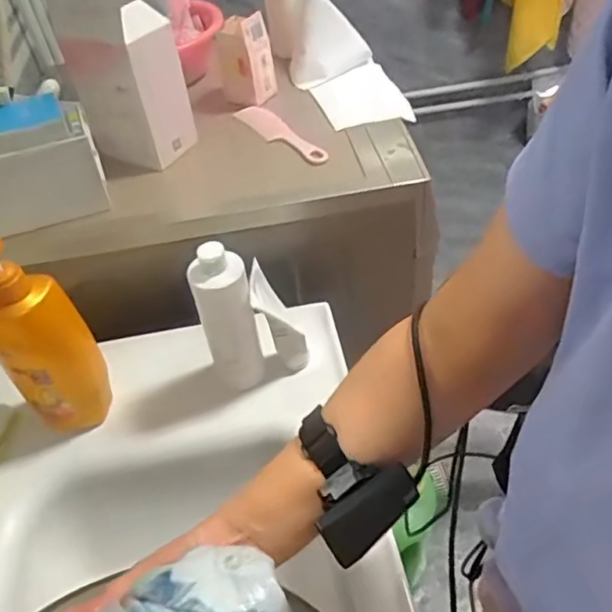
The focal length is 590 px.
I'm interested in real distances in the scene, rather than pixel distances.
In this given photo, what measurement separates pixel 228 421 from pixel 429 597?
0.91 metres

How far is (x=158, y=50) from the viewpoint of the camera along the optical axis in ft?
2.51

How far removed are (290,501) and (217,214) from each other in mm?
453

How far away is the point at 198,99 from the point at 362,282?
44.5cm

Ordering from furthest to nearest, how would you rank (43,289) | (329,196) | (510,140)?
(510,140)
(329,196)
(43,289)

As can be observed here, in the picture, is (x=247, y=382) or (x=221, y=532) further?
(x=247, y=382)

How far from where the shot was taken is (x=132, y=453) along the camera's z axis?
2.250 feet

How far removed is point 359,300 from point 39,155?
452 mm

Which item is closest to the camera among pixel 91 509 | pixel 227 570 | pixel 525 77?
pixel 227 570

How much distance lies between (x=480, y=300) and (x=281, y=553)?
0.754 feet

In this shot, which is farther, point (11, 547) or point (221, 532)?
point (11, 547)

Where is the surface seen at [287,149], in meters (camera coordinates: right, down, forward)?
(-0.027, -0.234, 0.873)

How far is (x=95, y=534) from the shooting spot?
2.346 ft

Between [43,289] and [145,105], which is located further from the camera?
[145,105]

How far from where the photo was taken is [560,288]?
13.78 inches

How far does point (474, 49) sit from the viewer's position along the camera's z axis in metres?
2.09

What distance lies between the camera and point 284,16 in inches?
40.30

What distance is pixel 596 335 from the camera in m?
0.28

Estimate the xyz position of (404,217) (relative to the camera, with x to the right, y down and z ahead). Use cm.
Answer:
(13.4, -12.0, 79.9)

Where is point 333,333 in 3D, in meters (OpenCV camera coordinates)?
(0.036, 0.035, 0.765)

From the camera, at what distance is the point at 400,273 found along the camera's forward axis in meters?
0.82

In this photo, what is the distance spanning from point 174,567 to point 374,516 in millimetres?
131

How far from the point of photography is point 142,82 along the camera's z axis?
0.77 meters
